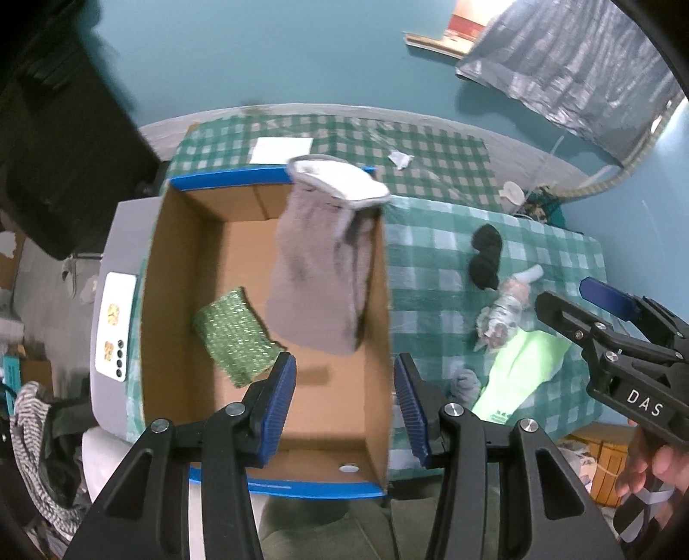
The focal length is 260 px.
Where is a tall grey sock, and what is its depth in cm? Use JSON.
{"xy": [323, 267], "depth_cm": 24.0}
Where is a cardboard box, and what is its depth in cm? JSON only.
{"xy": [275, 182], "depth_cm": 25.3}
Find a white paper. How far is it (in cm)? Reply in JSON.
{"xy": [281, 147], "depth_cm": 75.7}
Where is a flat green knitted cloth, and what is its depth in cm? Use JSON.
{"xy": [235, 340], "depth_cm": 29.0}
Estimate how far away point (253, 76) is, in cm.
60.2
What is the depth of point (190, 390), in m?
0.27
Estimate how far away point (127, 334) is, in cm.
28.3
